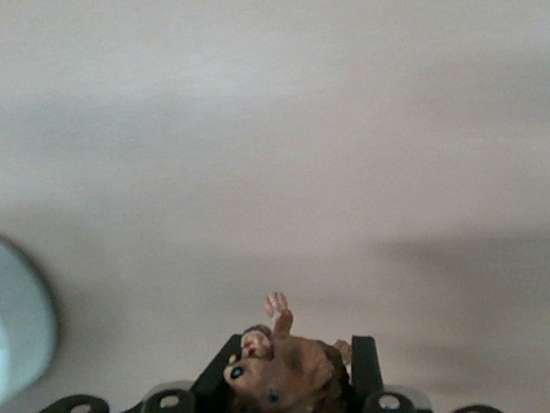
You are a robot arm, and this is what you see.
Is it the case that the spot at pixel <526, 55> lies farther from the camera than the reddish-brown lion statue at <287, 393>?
yes
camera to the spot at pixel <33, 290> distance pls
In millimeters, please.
311 mm, roughly.
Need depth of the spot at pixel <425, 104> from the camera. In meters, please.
It's about 0.226 m away.
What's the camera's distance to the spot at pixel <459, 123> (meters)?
Looks like 0.224 m.
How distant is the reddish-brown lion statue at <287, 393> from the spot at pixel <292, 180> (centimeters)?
It's about 14.6 cm.
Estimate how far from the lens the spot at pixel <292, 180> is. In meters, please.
0.255 m, roughly.
